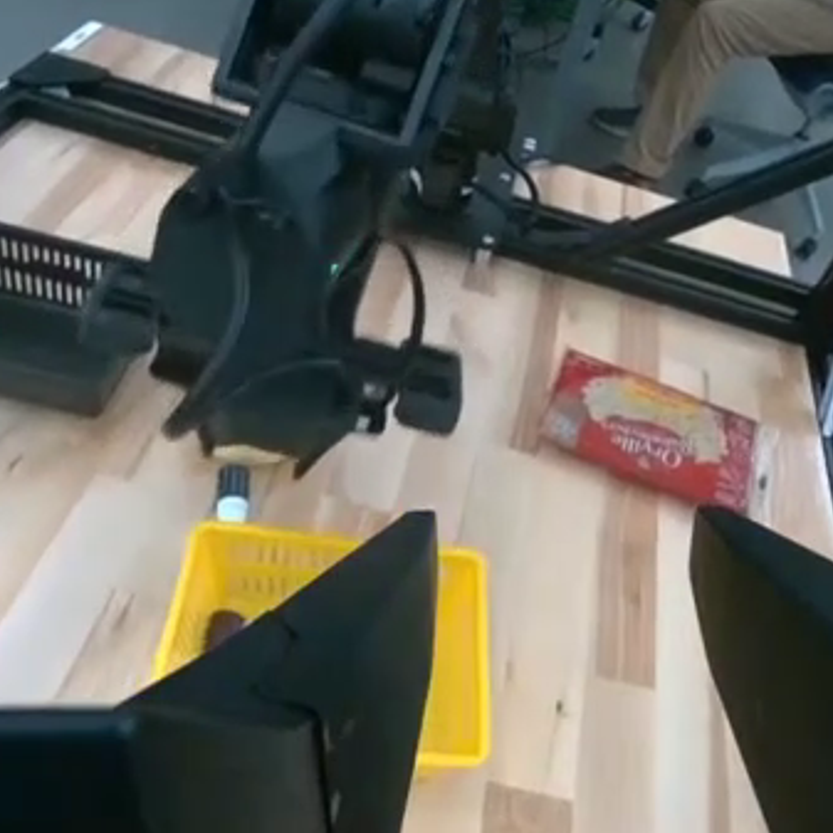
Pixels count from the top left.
1. Need to know how long the popcorn bag is before moving on. In cm, please. Just the number.
16.0
2. Report the point-to-point distance between the yellow basket @ column 253, row 564 and the popcorn bag @ column 671, row 441. In cm, please. Just the number.
31.2
3. The yellow basket — depth? In cm, please. Just the number.
43.2
